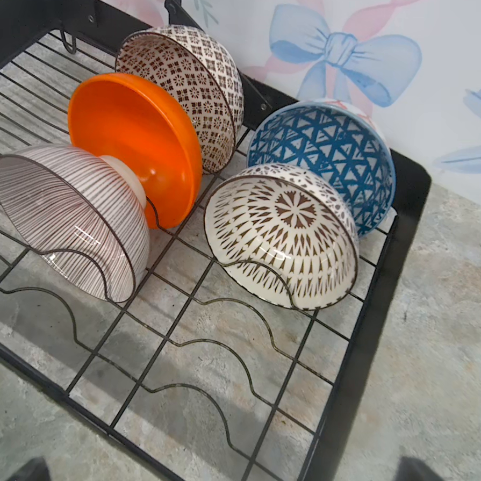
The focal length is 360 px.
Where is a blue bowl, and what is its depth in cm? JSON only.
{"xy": [322, 136], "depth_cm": 30.4}
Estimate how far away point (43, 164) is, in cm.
19.4
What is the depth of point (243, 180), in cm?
25.3
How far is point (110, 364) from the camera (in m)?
0.272
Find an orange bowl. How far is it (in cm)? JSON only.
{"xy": [128, 122], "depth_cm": 27.7}
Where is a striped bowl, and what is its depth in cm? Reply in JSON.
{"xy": [67, 210], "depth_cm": 28.0}
